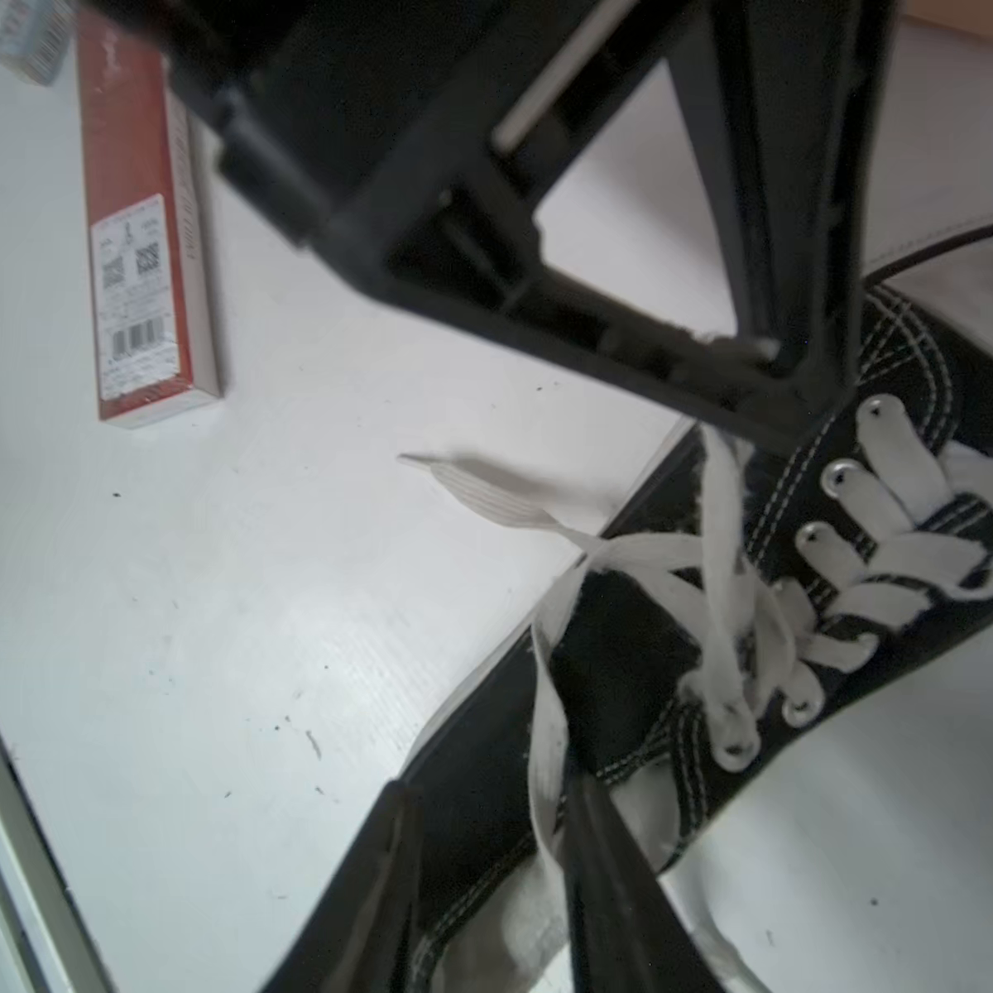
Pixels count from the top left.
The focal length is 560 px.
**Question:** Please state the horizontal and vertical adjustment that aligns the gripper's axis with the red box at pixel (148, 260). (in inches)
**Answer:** Left by 5.4 in / up by 2.6 in.

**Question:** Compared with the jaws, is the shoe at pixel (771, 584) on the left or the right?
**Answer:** Right.

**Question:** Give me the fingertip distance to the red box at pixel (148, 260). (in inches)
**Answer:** 9.2 in.

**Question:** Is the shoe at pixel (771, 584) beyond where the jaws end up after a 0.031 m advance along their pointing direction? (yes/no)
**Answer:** Yes.

